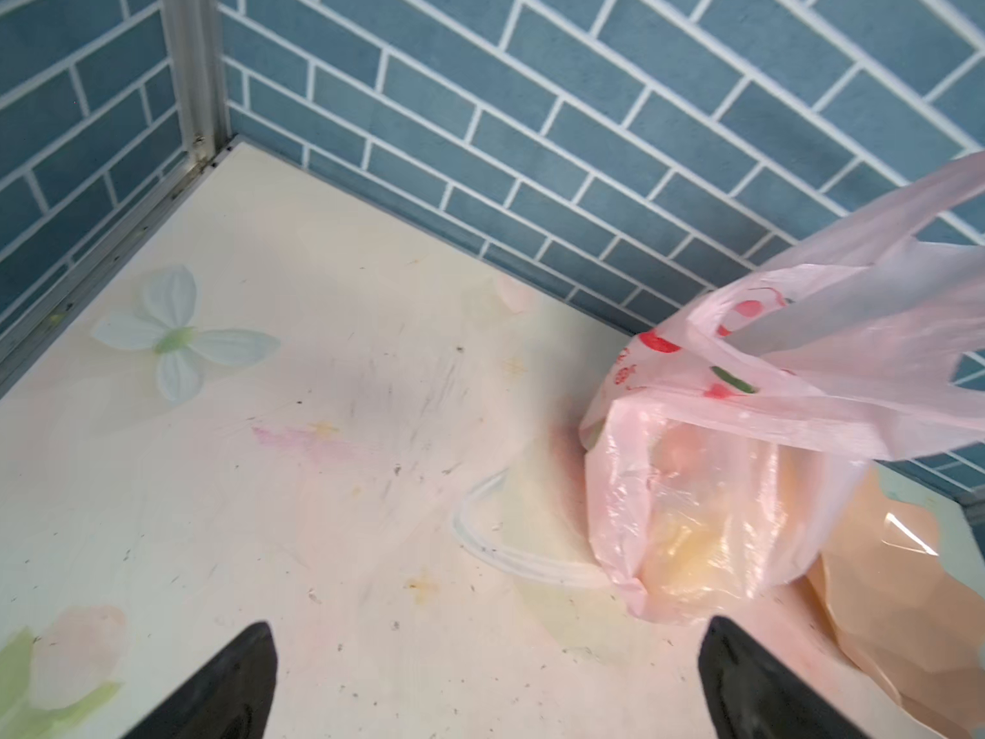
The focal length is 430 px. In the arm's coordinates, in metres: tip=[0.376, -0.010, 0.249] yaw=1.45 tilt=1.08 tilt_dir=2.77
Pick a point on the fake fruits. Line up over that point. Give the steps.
Fake fruits: at (695, 547)
Going straight down, the gripper lands at: (326, 669)
Error right in the image ≈ 0.240 m
Error up in the image ≈ 0.069 m
Image right, in the arm's axes = (cos(yaw), sin(yaw)) = (cos(1.45), sin(1.45)) = (0.121, 0.993)
Image up, in the arm's axes = (-sin(yaw), cos(yaw)) = (-0.993, 0.121)
Move = error right × image right + error up × image up = 0.240 × (0.121, 0.993) + 0.069 × (-0.993, 0.121) = (-0.039, 0.247) m
Target = tip + move = (0.376, -0.010) + (-0.039, 0.247) = (0.337, 0.237) m
Distance to move = √((-0.039)² + 0.247²) = 0.250 m
Lined up already (within 0.02 m)? 0.250 ≥ 0.02, so no
